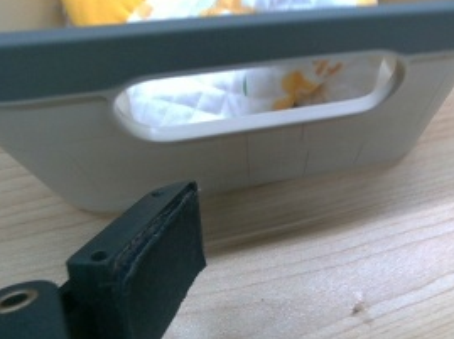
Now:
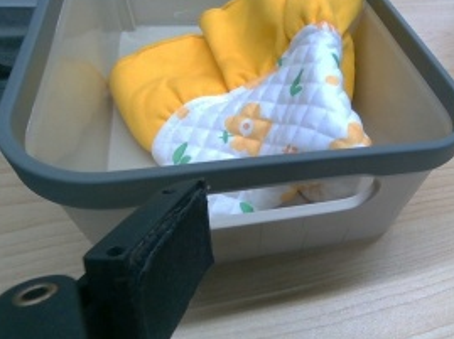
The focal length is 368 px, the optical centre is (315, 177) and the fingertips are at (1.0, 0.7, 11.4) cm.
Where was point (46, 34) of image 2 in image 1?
out of view
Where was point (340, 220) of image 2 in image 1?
[350, 132]
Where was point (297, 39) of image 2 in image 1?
out of view
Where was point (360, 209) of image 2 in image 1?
[377, 114]
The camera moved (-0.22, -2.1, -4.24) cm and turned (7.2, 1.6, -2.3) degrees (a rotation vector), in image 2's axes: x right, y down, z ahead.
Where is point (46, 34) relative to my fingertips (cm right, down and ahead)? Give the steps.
Same point in image 1: out of view, so can't triangulate
Depth ≈ 17.0 cm
Right of the camera ≈ -12.6 cm
Down from the camera ≈ -6.7 cm
From the fingertips = (right, down, depth) − fingertips = (-12.6, -6.7, 17.0) − (1.0, 0.7, 11.4) = (-13.6, -7.4, 5.6) cm
Is that point where the fingertips would close? no
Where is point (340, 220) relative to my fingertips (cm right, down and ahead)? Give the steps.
Same point in image 1: (350, 132)
Lens distortion: small
Without the rotation = (350, 132) rotated by (-7.2, -1.6, 2.3) degrees = (340, 180)
Shift in y = 180 − 220 = -40 px
Pixels from centre = 180 − 177 = 3 px
Depth = (focal length × move down − pixels from centre × move ahead) ÷ shift = (368 × (-2.1) − 3 × (-4.24)) ÷ (-40) = (-772.8 − (-12.72)) ÷ (-40) = -760.08 ÷ (-40) = 19.0 cm
Right of the camera = (x − centre x) × depth ÷ focal length = (340 − 315) × 19.0 ÷ 368 = 1.3 cm
Down from the camera = (y − centre y) × depth ÷ focal length = (220 − 177) × 19.0 ÷ 368 = 2.2 cm
From the fingertips = (right, down, depth) − fingertips = (1.3, 2.2, 19.0) − (1.0, 0.7, 11.4) = (0.3, 1.5, 7.6) cm
Is that point where the fingertips would close? no
